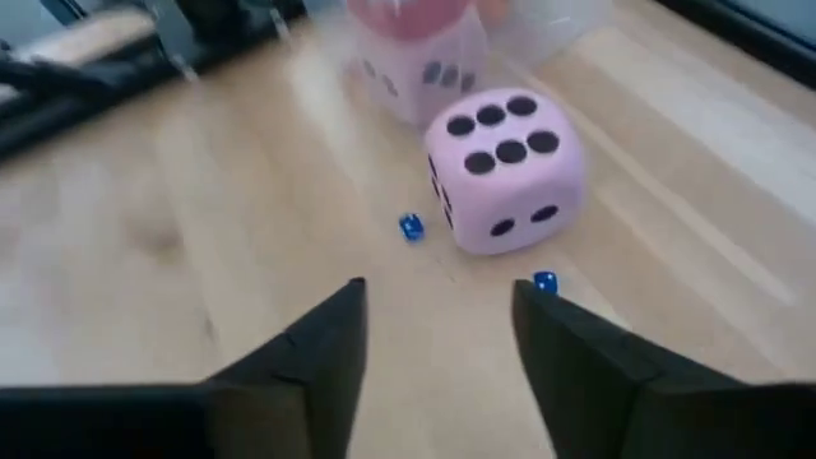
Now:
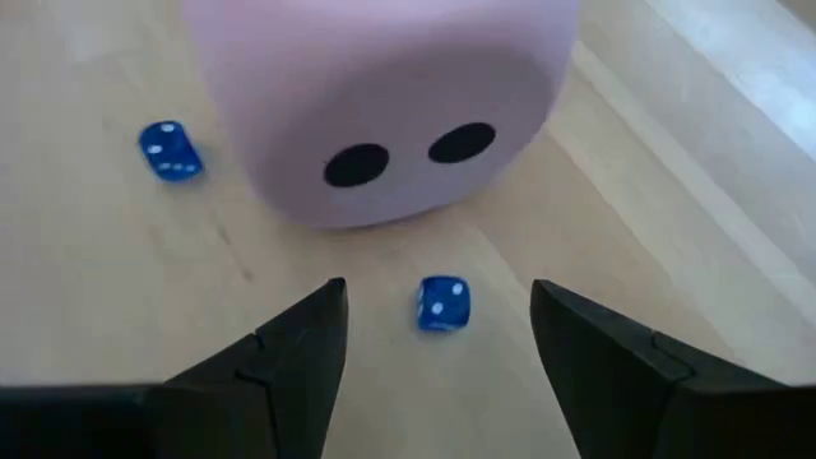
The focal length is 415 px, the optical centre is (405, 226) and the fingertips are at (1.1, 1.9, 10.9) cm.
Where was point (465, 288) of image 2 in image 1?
[554, 276]
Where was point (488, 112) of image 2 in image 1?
[553, 201]
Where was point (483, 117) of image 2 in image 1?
[552, 203]
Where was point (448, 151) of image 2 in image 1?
[538, 216]
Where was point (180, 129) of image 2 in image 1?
[416, 216]
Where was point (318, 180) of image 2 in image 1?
[487, 234]
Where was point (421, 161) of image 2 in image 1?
[528, 222]
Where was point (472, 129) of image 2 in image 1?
[547, 207]
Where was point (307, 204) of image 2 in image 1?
[481, 244]
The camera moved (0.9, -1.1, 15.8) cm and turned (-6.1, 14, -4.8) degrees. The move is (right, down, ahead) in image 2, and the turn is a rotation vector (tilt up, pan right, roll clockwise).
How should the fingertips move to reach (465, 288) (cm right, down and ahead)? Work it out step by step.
In image 1: (554, 276)
Lens distortion: small
Corrected for the turn = (554, 276) rotated by (6.1, -14, 4.8) degrees = (444, 237)
Disparity in y = 237 - 288 = -51 px
Pixels from centre = 237 - 226 = 11 px
Depth = (focal length * move down - pixels from centre * move ahead) / disparity = (415 * (-1.1) - 11 * 15.8) / (-51) = (-456.5 - 173.8) / (-51) = -630.3 / (-51) = 12.4 cm
Right of the camera = (x - centre x) * depth / focal length = (465 - 405) * 12.4 / 415 = 1.8 cm
Down from the camera = (y - centre y) * depth / focal length = (288 - 226) * 12.4 / 415 = 1.9 cm
Offset = (right, down, depth) - fingertips = (1.8, 1.9, 12.4) - (1.1, 1.9, 10.9) = (0.7, 0.0, 1.5) cm
Between the fingers? maybe
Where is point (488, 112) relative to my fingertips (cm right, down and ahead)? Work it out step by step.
In image 1: (553, 201)
Lens distortion: small
Corrected for the turn = (553, 201) rotated by (6.1, -14, 4.8) degrees = (450, 166)
Disparity in y = 166 - 112 = 54 px
Pixels from centre = 166 - 226 = -60 px
Depth = (focal length * move down - pixels from centre * move ahead) / disparity = (415 * (-1.1) - (-60) * 15.8) / 54 = (-456.5 - (-948)) / 54 = 491.5 / 54 = 9.1 cm
Right of the camera = (x - centre x) * depth / focal length = (488 - 405) * 9.1 / 415 = 1.8 cm
Down from the camera = (y - centre y) * depth / focal length = (112 - 226) * 9.1 / 415 = -2.5 cm
Offset = (right, down, depth) - fingertips = (1.8, -2.5, 9.1) - (1.1, 1.9, 10.9) = (0.7, -4.4, -1.8) cm
Between the fingers? no
